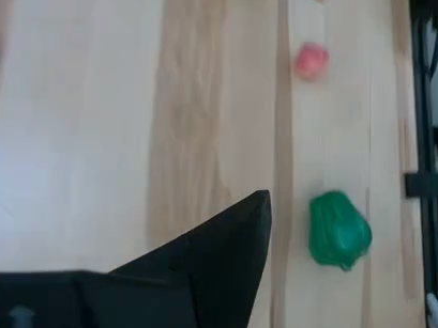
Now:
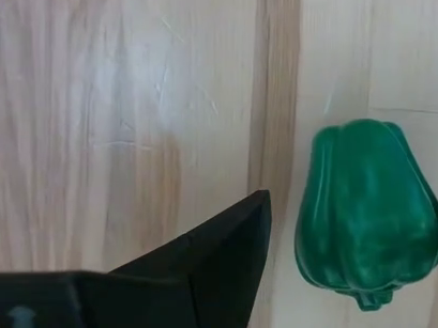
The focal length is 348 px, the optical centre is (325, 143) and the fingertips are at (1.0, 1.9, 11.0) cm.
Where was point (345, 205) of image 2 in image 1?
[331, 225]
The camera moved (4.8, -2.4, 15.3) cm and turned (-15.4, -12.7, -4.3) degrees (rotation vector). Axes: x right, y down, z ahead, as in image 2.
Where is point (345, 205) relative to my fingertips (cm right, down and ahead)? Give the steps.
Match in image 1: (331, 225)
Lens distortion: small
Corrected for the turn = (331, 225) rotated by (15.4, 12.7, 4.3) degrees = (406, 134)
Shift in y = 134 - 205 = -71 px
Pixels from centre = 134 - 143 = -9 px
Depth = (focal length * move down - pixels from centre * move ahead) / shift = (348 * (-2.4) - (-9) * 15.3) / (-71) = (-835.2 - (-137.7)) / (-71) = -697.5 / (-71) = 9.8 cm
Right of the camera = (x - centre x) * depth / focal length = (345 - 325) * 9.8 / 348 = 0.6 cm
Down from the camera = (y - centre y) * depth / focal length = (205 - 143) * 9.8 / 348 = 1.7 cm
Offset = (right, down, depth) - fingertips = (0.6, 1.7, 9.8) - (1.0, 1.9, 11.0) = (-0.4, -0.2, -1.2) cm
Would the fingertips close on that exact spot? yes
